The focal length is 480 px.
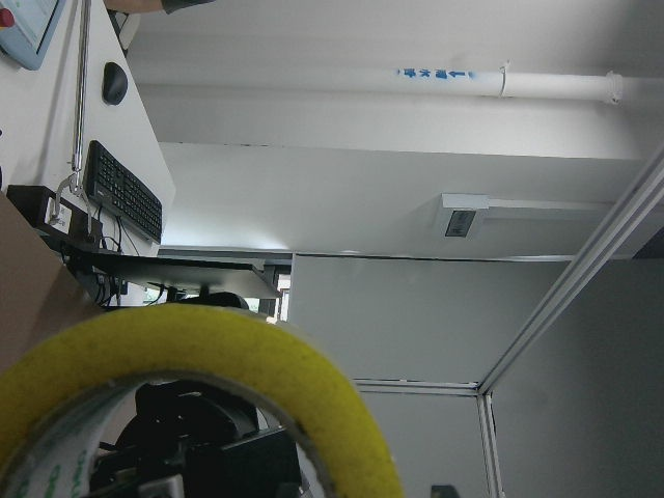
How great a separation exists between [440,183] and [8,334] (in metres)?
2.09

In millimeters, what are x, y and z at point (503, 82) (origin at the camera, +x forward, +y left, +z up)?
(2445, -871, 857)

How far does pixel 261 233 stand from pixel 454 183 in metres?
1.17

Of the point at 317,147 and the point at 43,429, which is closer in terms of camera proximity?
the point at 43,429

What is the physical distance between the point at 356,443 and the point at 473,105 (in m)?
2.60

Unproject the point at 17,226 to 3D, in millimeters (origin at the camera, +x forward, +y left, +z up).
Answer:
(749, 491, 38)

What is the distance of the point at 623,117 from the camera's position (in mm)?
2469

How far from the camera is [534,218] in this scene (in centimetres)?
266.8

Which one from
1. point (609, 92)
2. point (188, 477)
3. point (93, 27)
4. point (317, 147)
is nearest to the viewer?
point (188, 477)

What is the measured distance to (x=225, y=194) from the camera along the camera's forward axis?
102.35 inches

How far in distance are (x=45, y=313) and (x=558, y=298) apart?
920 millimetres

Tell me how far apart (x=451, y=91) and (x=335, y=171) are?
72.5 cm

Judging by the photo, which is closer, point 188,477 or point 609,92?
point 188,477

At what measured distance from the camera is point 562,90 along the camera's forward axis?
96.25 inches

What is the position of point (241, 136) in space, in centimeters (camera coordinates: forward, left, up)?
(231.8, 43.7, 55.2)

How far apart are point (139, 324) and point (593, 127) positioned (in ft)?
9.08

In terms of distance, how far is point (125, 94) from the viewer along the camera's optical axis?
1268 mm

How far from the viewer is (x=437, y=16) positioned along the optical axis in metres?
2.44

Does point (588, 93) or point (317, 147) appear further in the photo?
point (588, 93)

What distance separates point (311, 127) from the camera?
2.36 m

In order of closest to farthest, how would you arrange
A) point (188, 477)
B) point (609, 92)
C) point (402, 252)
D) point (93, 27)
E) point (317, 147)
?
point (188, 477) → point (93, 27) → point (317, 147) → point (609, 92) → point (402, 252)

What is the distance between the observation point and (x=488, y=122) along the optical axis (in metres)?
2.41

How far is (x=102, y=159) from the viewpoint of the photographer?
1.17 metres
